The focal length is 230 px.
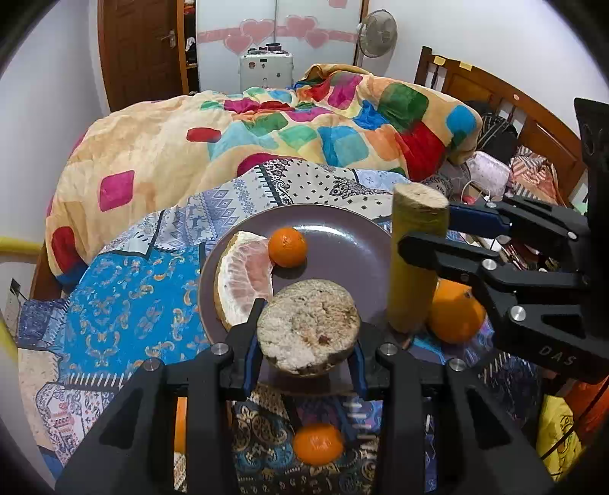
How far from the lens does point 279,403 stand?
147mm

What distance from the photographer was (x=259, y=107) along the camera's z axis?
2.333ft

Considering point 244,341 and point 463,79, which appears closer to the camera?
point 244,341

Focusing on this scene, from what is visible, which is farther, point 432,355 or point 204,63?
point 204,63

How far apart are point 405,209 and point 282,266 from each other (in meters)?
0.13

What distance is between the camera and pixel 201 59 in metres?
1.22

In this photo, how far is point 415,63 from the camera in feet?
3.77

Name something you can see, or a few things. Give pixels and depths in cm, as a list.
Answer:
- peeled pomelo wedge [245,275]: 19.0 cm
- patterned bedsheet [126,304]: 18.4 cm
- small tangerine [287,246]: 20.7 cm
- large orange [455,313]: 15.9 cm
- brown plate [342,243]: 24.4 cm

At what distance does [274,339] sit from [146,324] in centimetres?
18.2

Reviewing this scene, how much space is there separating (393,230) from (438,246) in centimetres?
3.0

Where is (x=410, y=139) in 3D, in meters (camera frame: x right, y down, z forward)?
(0.282, -0.285, 0.537)

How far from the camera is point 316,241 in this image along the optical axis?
0.24m

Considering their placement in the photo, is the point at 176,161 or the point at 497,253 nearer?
the point at 497,253

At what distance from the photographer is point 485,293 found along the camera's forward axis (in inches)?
2.90

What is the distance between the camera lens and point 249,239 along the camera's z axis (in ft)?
0.74

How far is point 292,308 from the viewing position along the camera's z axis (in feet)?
0.25

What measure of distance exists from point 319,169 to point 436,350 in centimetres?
33.5

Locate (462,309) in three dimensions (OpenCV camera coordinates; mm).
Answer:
(131, 53, 157)
